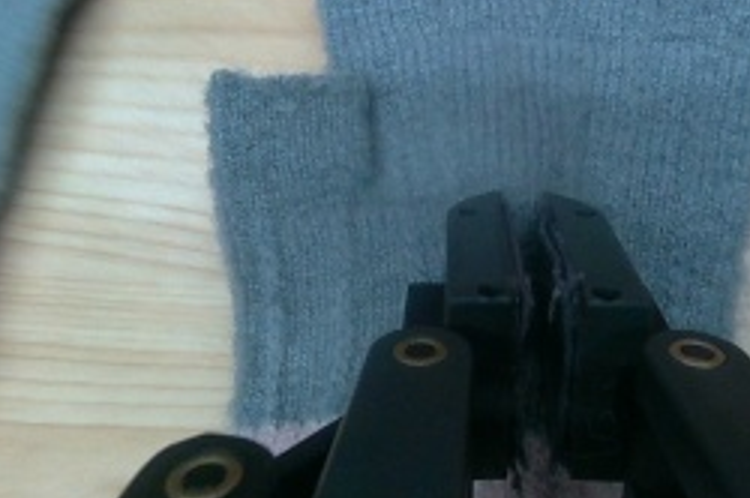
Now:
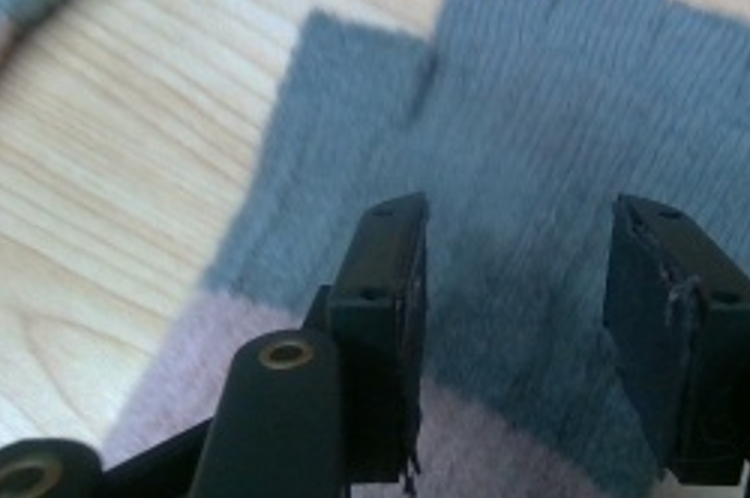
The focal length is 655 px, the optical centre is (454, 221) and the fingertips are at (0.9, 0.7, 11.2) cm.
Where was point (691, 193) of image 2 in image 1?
[651, 128]
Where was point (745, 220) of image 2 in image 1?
[713, 133]
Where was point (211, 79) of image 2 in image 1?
[190, 198]
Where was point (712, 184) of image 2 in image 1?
[668, 110]
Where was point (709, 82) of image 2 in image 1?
[627, 4]
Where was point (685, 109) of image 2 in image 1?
[615, 41]
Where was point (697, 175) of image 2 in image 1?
[650, 106]
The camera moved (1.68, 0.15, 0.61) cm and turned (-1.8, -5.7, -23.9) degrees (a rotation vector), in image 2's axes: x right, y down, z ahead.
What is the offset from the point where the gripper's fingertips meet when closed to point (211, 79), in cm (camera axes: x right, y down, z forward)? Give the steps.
Match in image 1: (190, 198)
Lens distortion: small
Corrected for the turn = (190, 198) rotated by (1.8, 5.7, 23.9) degrees = (295, 90)
Disparity in x = 295 - 211 = 84 px
Pixels from centre = 295 - 454 = -159 px
Depth = (focal length * move right - pixels from centre * move ahead) / disparity = (655 * 1.68 - (-159) * 0.61) / 84 = (1100.4 - (-96.99)) / 84 = 1197.39 / 84 = 14.3 cm
Right of the camera = (x - centre x) * depth / focal length = (211 - 454) * 14.3 / 655 = -5.3 cm
Down from the camera = (y - centre y) * depth / focal length = (79 - 221) * 14.3 / 655 = -3.1 cm
Offset = (right, down, depth) - fingertips = (-5.3, -3.1, 14.3) - (0.9, 0.7, 11.2) = (-6.2, -3.8, 3.1) cm
Would closing now pinch that exact spot? no
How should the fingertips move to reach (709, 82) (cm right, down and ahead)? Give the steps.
Match in image 1: (627, 4)
Lens distortion: small
Corrected for the turn = (627, 4) rotated by (1.8, 5.7, 23.9) degrees = (781, 80)
Disparity in x = 781 - 709 = 72 px
Pixels from centre = 781 - 454 = 327 px
Depth = (focal length * move right - pixels from centre * move ahead) / disparity = (655 * 1.68 - 327 * 0.61) / 72 = (1100.4 - 199.47) / 72 = 900.93 / 72 = 12.5 cm
Right of the camera = (x - centre x) * depth / focal length = (709 - 454) * 12.5 / 655 = 4.9 cm
Down from the camera = (y - centre y) * depth / focal length = (82 - 221) * 12.5 / 655 = -2.7 cm
Offset = (right, down, depth) - fingertips = (4.9, -2.7, 12.5) - (0.9, 0.7, 11.2) = (4.0, -3.4, 1.3) cm
Would closing now pinch that exact spot? no
